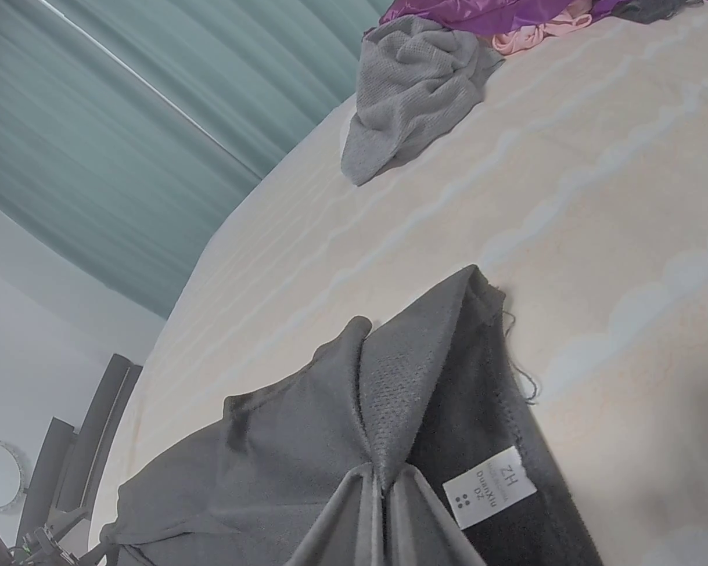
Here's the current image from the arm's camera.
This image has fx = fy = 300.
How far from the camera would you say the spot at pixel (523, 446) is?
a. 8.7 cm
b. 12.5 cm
a

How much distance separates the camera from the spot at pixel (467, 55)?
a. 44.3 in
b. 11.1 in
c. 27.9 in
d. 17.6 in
b

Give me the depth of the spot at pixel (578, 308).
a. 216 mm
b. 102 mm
b

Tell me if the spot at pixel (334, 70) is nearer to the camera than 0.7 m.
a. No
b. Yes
a

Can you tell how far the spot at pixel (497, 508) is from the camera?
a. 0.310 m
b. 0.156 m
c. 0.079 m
c

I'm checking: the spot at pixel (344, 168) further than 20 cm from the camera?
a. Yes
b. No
a

